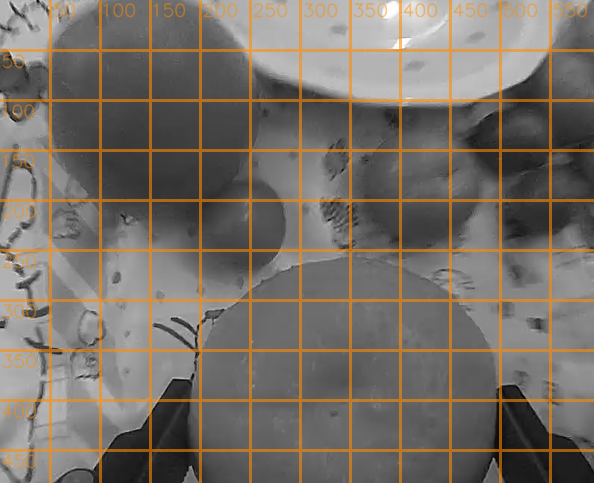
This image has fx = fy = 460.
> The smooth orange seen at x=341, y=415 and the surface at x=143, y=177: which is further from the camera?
That's the surface at x=143, y=177.
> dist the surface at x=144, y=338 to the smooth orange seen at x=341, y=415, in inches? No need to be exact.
Best guess: 4in.
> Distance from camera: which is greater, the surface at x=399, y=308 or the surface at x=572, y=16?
The surface at x=572, y=16 is the more distant one.
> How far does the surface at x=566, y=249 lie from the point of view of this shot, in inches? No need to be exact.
Maybe 8in.
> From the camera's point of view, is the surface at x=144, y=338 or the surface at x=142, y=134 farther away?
The more distant is the surface at x=144, y=338.
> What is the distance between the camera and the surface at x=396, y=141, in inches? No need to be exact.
It's about 7in away.
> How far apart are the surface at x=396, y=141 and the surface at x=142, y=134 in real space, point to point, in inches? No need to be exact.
The distance is about 4in.
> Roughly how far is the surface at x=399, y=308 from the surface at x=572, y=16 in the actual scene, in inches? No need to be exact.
Straight line: 10in.
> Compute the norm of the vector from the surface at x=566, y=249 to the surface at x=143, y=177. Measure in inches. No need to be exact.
Estimated: 7in.
